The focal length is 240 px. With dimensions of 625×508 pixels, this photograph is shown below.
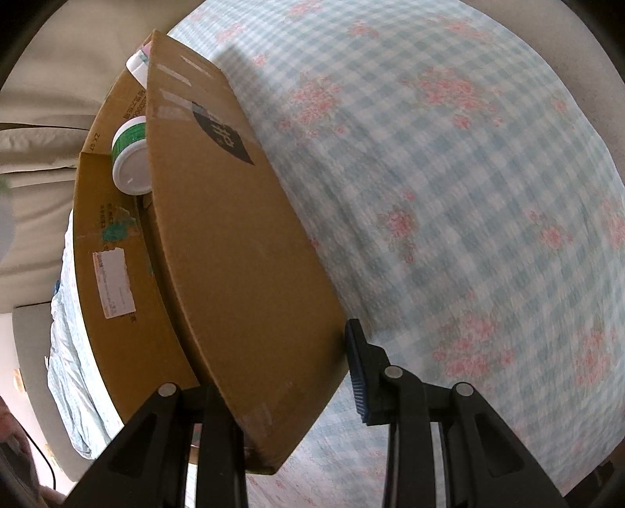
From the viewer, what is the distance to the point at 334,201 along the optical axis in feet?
1.04

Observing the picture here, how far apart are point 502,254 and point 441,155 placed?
5.83 inches

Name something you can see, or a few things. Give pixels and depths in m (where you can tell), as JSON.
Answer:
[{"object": "green-and-white jar", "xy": [131, 156]}, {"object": "cardboard box", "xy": [234, 234]}, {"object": "floral checked cloth", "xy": [468, 195], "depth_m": 0.246}]

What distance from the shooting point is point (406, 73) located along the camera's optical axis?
0.26 metres

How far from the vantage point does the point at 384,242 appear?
11.50 inches

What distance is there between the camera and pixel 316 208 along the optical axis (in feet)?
1.08

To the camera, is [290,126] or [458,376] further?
[290,126]

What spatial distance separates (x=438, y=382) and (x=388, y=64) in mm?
474

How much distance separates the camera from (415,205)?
10.76 inches

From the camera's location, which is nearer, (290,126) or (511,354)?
(511,354)

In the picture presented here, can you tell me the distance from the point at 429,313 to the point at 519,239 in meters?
0.15

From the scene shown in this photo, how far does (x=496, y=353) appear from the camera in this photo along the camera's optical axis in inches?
9.06

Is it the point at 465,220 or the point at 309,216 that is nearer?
the point at 465,220

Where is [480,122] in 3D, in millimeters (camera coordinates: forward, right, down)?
(225, 224, -192)

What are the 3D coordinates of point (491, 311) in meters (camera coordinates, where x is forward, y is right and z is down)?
(0.237, 0.220, 0.058)

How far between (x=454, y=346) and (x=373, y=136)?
295 mm

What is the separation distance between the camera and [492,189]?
23.1 cm

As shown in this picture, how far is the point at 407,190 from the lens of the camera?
0.28 m
